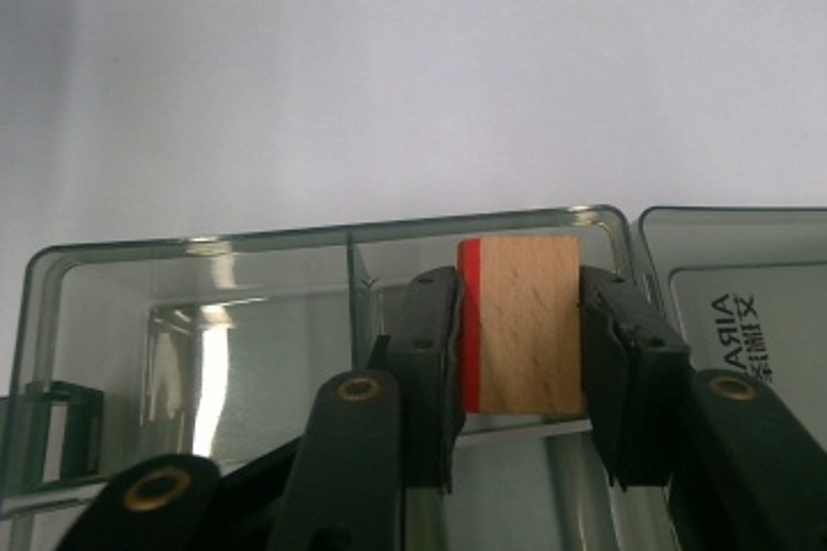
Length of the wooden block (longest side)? 3 centimeters, roughly.
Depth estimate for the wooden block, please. The depth is 8 centimeters.
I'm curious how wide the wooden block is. Something like 2 centimeters.
